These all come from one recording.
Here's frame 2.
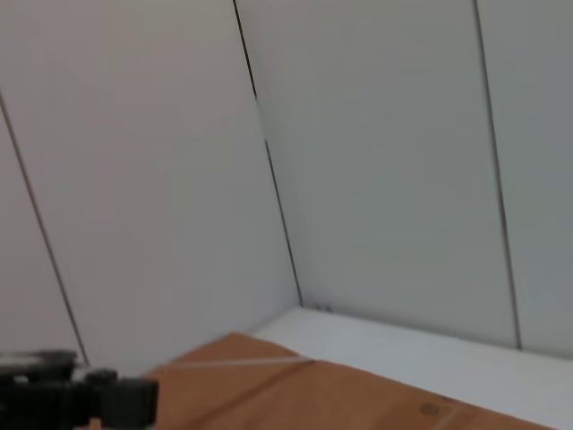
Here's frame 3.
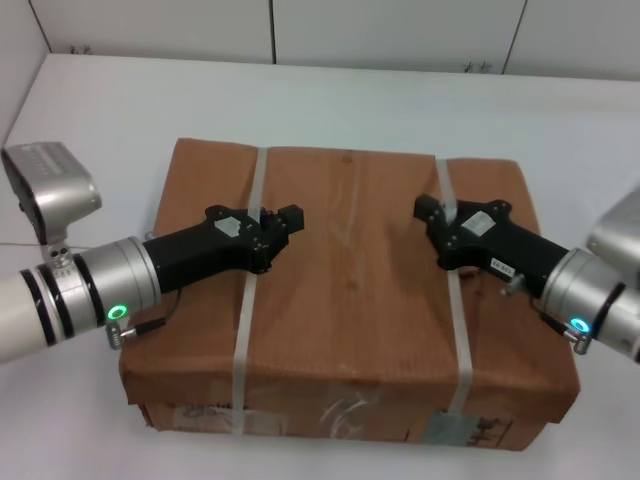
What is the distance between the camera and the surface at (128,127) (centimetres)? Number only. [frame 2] 75.7
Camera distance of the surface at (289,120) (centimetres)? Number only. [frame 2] 88.8
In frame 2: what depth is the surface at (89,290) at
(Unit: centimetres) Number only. 72.7
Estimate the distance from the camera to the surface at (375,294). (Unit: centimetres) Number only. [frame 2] 88.2
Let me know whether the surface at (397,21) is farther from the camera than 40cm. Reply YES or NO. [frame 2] YES
